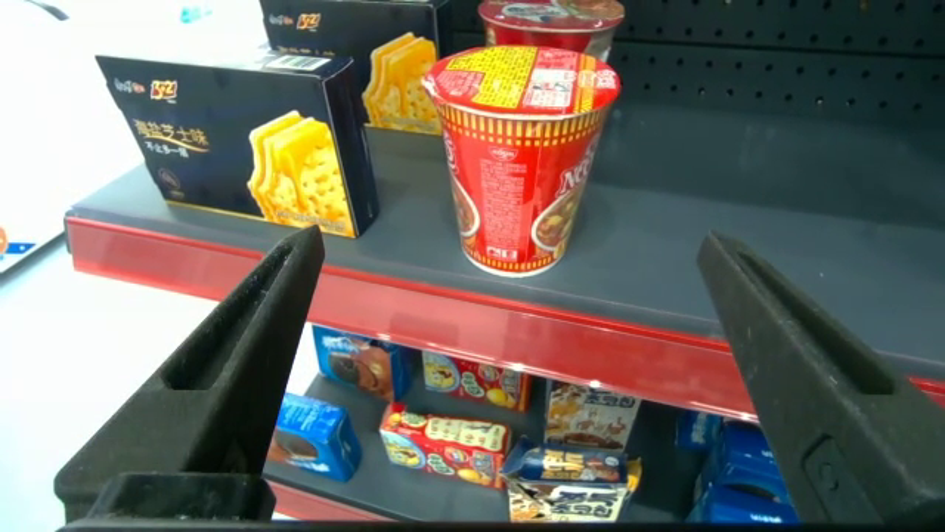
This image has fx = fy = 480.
**Question:** How wide should I open the fingers to get around the noodle cup? Answer in inches.
**Answer:** In reality, the noodle cup is 2.8 inches wide.

**Question:** Longest visible extent of the noodle cup? Answer in inches.
**Answer:** The longest side of the noodle cup is approximately 4.5 inches.

